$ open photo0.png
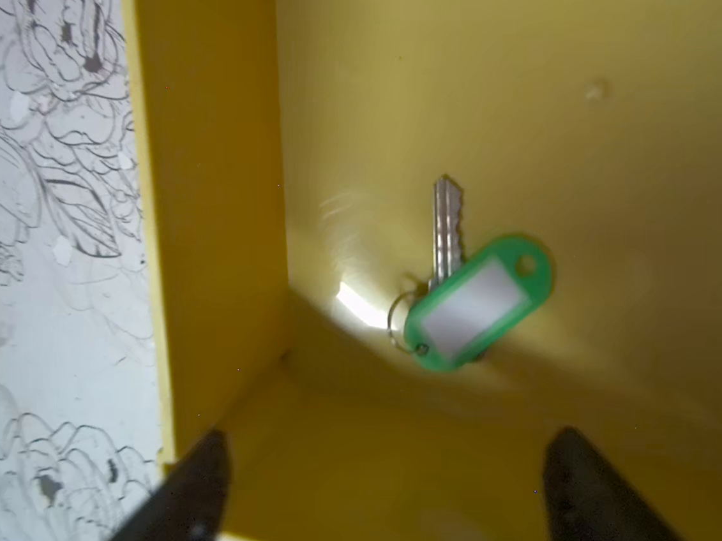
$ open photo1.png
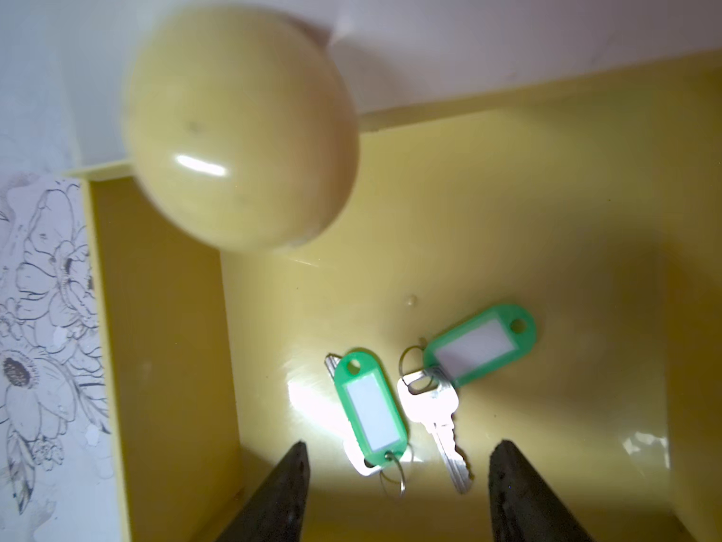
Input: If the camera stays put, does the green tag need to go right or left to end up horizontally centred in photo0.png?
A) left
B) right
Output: A
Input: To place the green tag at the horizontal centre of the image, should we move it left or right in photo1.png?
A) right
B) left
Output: B
